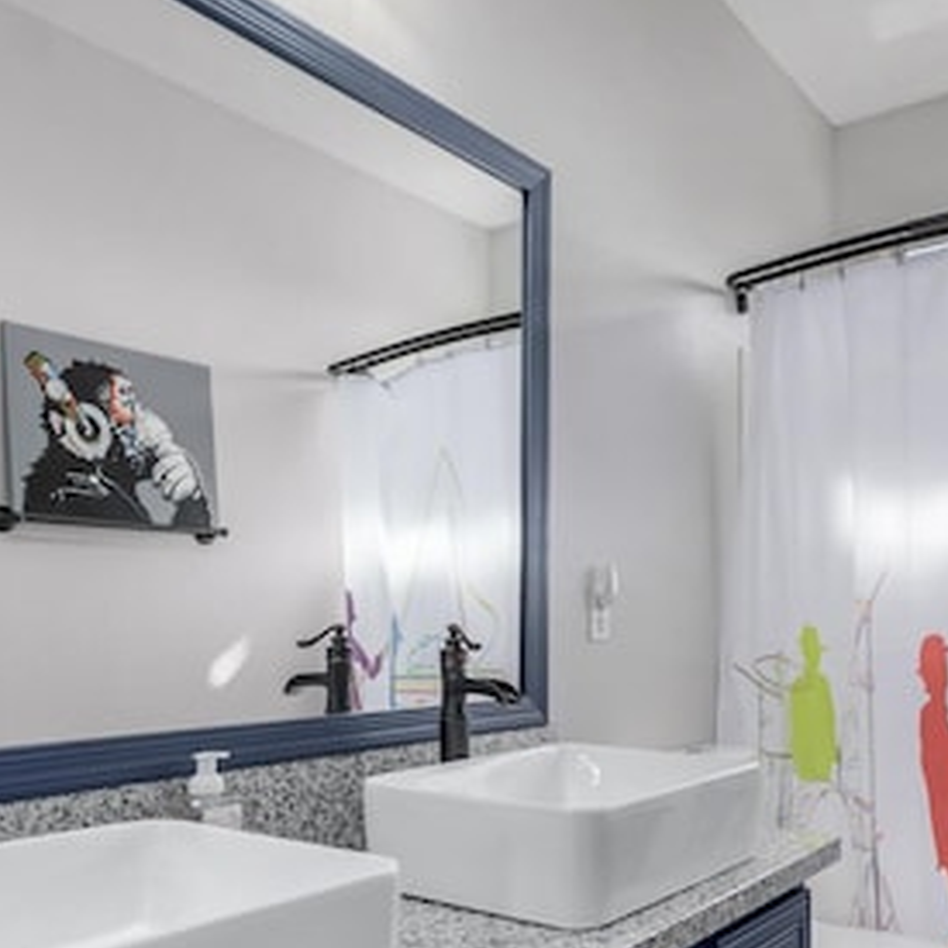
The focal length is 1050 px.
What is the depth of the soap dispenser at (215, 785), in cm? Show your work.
Edge pixels: (203, 750), (222, 826)
Actual span ≈ 9.5 cm
Span in the image = √((222 − 203)² + (826 − 750)²) = 78 px
Depth = focal length × actual span / span in the image = 1050 × 9.5 / 78 = 127.9 cm
